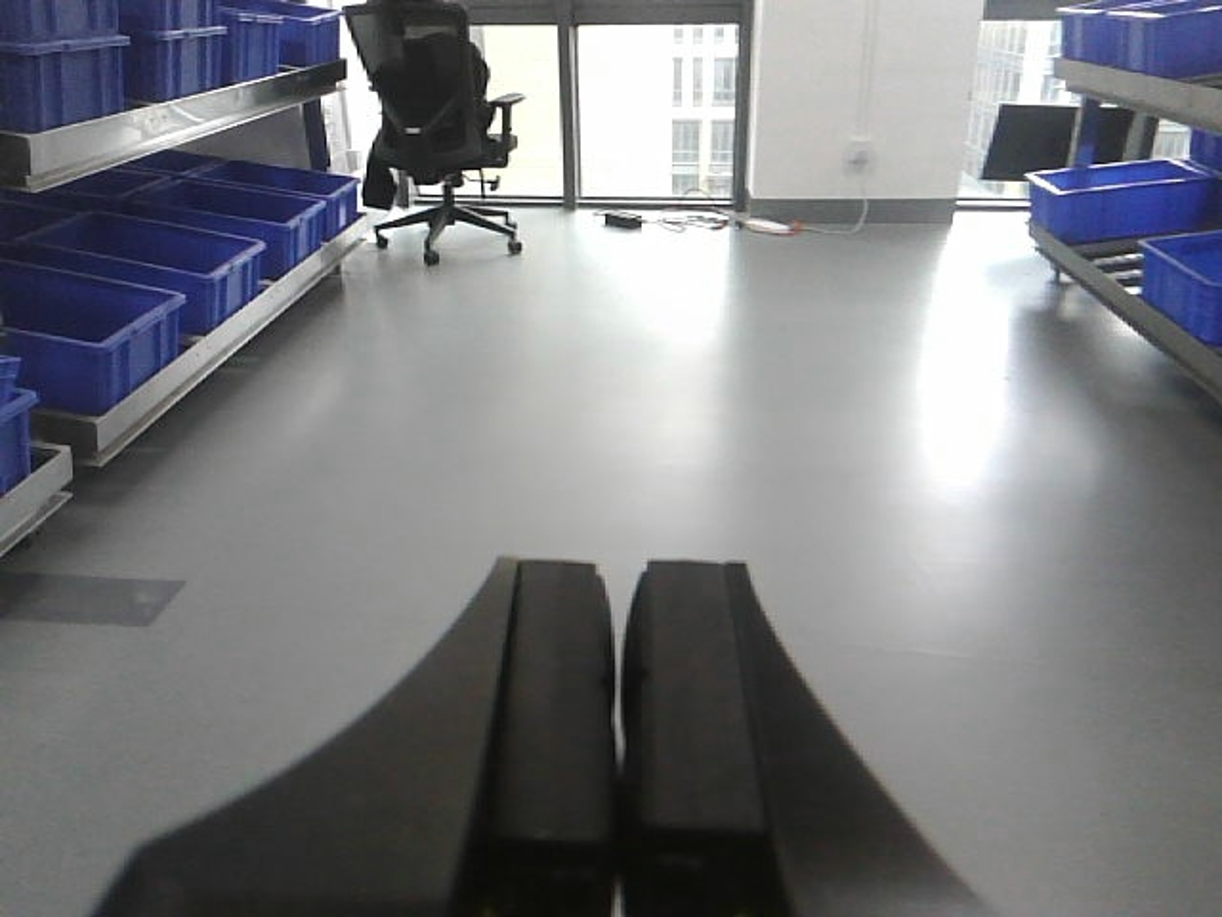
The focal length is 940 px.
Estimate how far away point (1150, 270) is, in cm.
250.2
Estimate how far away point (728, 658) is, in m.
0.100
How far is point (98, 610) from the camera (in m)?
1.612
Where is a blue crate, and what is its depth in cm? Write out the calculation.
Location: (58, 85)
Edge pixels: (62, 40), (67, 122)
Apparent size = √((67 - 62)² + (122 - 40)²) = 82 px
True size ≈ 15.1 cm
Depth = focal length × true size / apparent size = 940 × 15.1 / 82 = 173.1 cm
